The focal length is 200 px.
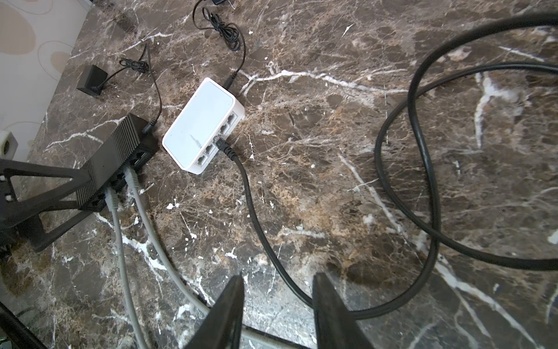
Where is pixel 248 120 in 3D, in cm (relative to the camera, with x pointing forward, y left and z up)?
(24.4, 3.8, 6.0)

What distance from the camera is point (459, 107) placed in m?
0.17

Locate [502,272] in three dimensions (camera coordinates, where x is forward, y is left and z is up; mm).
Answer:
(133, -152, -64)

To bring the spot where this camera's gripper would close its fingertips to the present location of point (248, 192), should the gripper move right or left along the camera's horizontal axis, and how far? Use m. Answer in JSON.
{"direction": "left", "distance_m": 0.029}

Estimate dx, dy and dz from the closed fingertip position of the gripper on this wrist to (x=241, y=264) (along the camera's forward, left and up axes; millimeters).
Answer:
(108, 37, -38)

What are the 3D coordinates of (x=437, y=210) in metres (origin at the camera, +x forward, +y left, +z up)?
(0.151, -0.122, -0.028)

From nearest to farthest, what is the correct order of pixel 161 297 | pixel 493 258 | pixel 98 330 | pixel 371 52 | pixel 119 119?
1. pixel 493 258
2. pixel 371 52
3. pixel 161 297
4. pixel 98 330
5. pixel 119 119

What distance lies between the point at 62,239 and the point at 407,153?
51.8cm

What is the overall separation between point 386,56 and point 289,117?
0.369 feet

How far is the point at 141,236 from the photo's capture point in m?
0.26

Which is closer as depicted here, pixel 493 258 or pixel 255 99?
pixel 493 258

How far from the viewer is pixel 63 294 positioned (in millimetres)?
296

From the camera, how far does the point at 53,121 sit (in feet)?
1.49

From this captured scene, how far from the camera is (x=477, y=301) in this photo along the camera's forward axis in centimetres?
13.4

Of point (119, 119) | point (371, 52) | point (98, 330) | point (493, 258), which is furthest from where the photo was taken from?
point (119, 119)

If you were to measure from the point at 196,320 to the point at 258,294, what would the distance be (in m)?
0.08

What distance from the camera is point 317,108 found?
21.3 centimetres

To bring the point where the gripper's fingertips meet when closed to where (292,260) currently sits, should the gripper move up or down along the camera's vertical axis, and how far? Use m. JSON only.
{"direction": "down", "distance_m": 0.027}

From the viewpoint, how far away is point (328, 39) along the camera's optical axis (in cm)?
22.9

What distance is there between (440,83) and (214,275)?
277 millimetres

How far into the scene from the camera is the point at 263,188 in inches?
8.43

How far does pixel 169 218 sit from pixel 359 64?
0.926ft

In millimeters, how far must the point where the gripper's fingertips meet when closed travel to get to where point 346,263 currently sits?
97

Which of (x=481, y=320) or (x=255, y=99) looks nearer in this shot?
(x=481, y=320)

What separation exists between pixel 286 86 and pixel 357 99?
83mm

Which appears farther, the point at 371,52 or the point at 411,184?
the point at 371,52

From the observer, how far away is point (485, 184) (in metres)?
0.15
